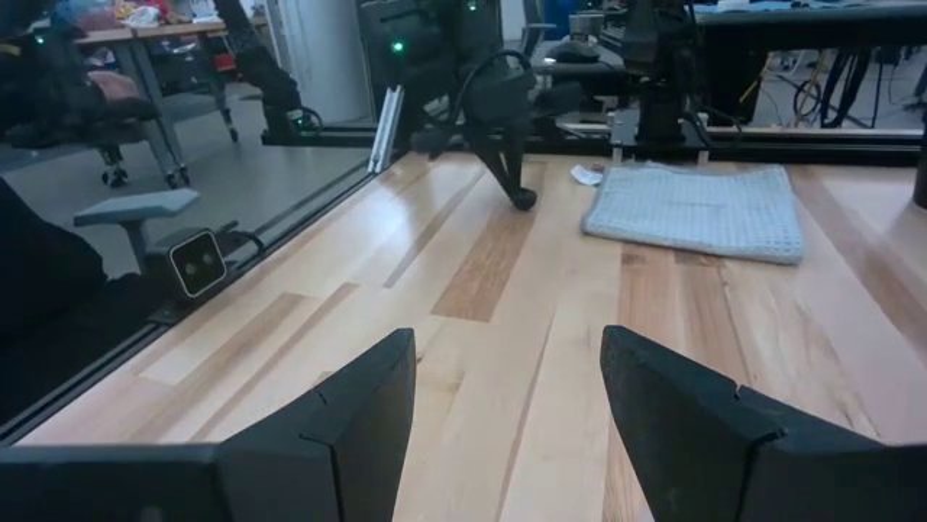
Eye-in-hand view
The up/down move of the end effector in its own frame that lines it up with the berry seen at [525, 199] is 2.3 in down.
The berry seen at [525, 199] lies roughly 16.2 in from the fingertips.
